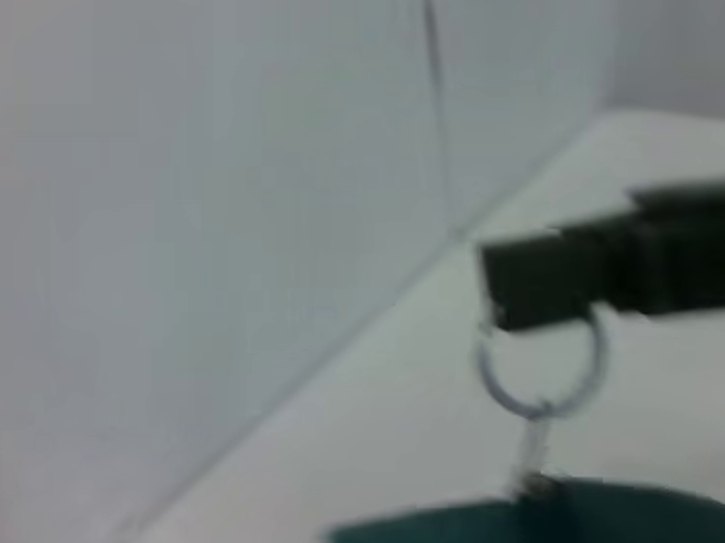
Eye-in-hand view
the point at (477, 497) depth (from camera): 0.533 metres
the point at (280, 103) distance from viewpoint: 0.556 metres
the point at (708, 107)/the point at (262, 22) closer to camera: the point at (262, 22)
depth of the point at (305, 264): 0.602 metres
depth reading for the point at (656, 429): 0.558 metres
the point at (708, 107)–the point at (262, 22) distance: 0.604 metres
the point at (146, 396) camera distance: 0.526 metres
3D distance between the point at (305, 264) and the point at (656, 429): 0.190 metres
